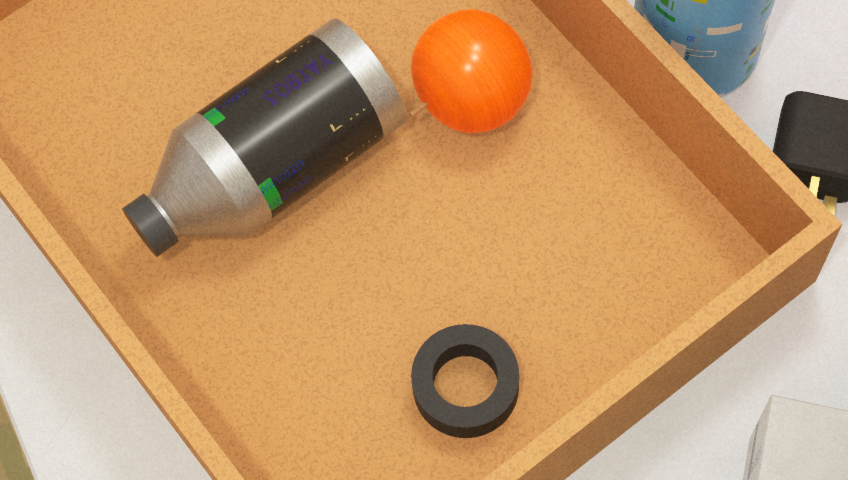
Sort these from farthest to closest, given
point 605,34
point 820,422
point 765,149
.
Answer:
point 605,34 → point 765,149 → point 820,422

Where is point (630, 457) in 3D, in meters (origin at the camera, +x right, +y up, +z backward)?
(0.101, -0.106, -0.844)

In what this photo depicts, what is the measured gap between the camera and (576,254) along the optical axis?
882mm

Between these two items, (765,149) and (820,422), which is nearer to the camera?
(820,422)

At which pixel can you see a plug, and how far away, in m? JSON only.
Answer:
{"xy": [815, 144], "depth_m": 0.867}

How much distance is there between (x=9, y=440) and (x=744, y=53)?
99.3 centimetres

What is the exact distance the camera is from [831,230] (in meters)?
0.804

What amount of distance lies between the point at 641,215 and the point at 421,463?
0.172 metres

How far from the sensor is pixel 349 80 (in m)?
0.854

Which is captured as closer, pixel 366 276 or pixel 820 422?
pixel 820 422

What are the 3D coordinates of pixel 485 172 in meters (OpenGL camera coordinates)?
(0.032, 0.035, -0.902)

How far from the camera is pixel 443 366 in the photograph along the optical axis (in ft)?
2.829

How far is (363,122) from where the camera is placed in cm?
86.2

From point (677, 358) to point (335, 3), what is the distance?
289mm

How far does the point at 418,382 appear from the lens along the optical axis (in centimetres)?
84.0

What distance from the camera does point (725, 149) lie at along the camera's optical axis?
841mm

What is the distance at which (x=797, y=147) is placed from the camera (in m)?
0.867

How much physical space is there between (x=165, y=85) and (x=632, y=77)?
25.0 centimetres
